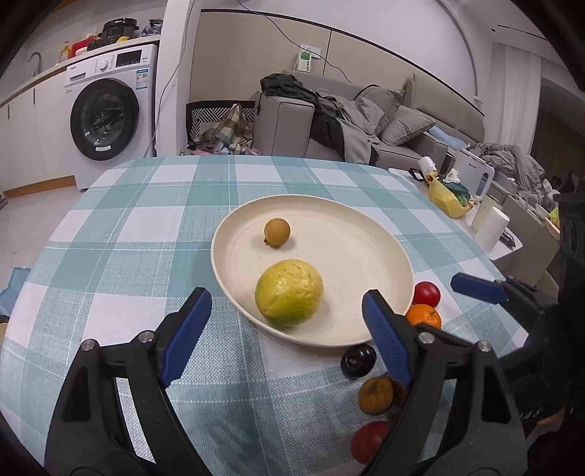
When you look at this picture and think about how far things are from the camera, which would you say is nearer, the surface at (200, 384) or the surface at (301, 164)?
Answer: surface at (200, 384)
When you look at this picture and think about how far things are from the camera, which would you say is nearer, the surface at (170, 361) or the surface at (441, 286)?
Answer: surface at (170, 361)
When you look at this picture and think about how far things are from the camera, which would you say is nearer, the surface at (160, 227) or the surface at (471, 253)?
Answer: surface at (160, 227)
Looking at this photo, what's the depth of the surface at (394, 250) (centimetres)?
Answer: 23.1
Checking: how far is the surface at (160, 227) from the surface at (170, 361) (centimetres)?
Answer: 21.0
